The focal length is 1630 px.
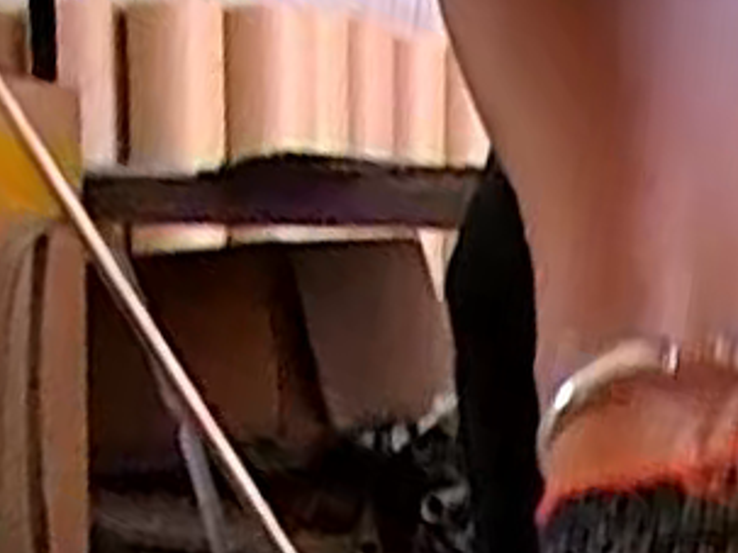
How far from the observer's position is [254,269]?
5.881 feet

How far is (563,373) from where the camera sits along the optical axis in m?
0.31

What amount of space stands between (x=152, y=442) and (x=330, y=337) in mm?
229

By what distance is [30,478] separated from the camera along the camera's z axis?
4.899 ft

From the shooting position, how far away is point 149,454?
177.8 cm

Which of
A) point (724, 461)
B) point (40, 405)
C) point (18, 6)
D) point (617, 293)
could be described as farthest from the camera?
point (18, 6)

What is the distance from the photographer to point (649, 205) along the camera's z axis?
322 millimetres

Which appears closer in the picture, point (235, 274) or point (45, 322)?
point (45, 322)

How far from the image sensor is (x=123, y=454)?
5.720 ft

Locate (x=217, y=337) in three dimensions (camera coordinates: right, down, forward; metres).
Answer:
(-0.159, 0.065, 1.742)

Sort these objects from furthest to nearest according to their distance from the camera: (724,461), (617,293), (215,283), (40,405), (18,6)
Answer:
(18,6)
(215,283)
(40,405)
(617,293)
(724,461)

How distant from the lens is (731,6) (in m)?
0.35

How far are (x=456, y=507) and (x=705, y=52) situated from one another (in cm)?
114.6

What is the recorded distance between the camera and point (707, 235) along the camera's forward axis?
31.8cm

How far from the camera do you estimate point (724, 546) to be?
0.879ft

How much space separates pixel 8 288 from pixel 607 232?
120.7cm

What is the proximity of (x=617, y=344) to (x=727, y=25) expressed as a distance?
0.08 m

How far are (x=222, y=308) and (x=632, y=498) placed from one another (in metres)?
1.49

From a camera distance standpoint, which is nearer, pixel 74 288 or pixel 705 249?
pixel 705 249

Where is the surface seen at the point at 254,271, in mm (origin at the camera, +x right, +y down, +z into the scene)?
(-124, -5, 1792)

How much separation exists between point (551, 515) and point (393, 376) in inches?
63.29

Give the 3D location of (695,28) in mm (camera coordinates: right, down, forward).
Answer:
(70, -53, 348)

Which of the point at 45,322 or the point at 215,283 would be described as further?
the point at 215,283
